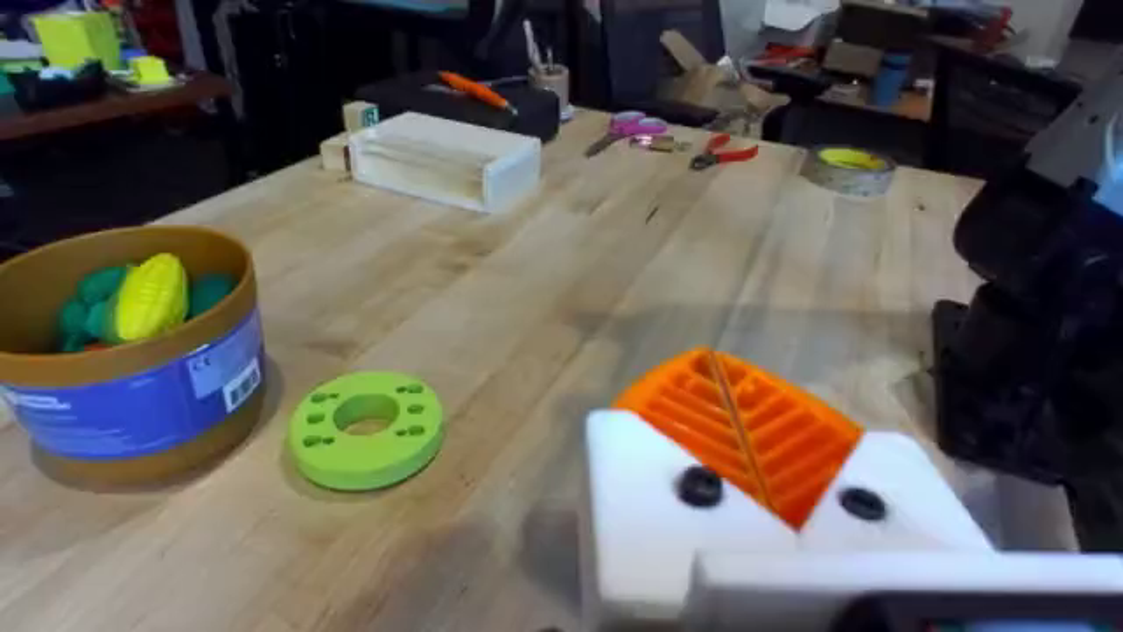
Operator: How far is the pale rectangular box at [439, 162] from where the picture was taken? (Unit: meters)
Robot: 0.681 m
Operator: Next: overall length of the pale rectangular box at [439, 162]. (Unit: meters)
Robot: 0.214 m
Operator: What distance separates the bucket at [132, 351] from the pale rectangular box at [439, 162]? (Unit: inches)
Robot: 16.9 in
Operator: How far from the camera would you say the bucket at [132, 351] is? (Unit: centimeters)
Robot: 30.1 cm
